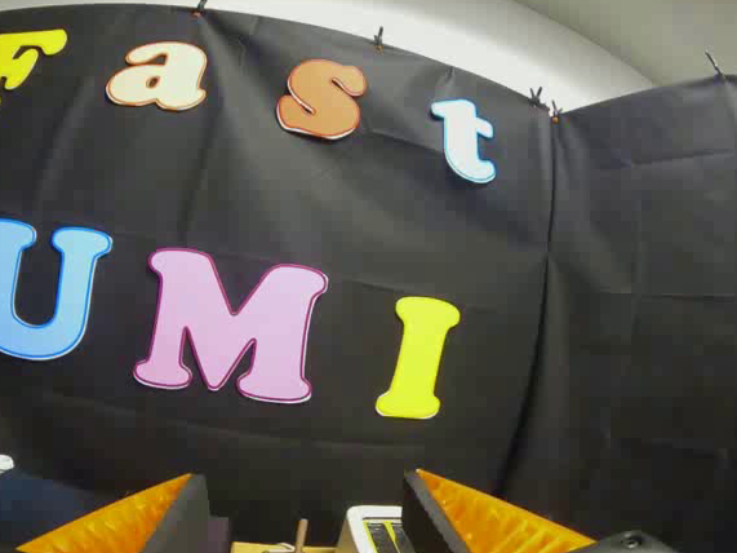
the point at column 190, row 470 z-depth: 688 millimetres.
Euclidean distance the point at column 359, row 217 to the point at column 190, row 470: 686 millimetres.
the point at column 225, row 474 to the point at column 483, row 463 dist: 601 millimetres.
farther-by the point at column 303, row 14 vs the point at column 47, row 224: 262 millimetres.
farthest of the point at column 225, row 474 and the point at column 483, row 463: The point at column 483, row 463.
the point at column 267, row 504 camera distance: 728 millimetres.
the point at column 359, row 217 depth from viewpoint: 838 millimetres.
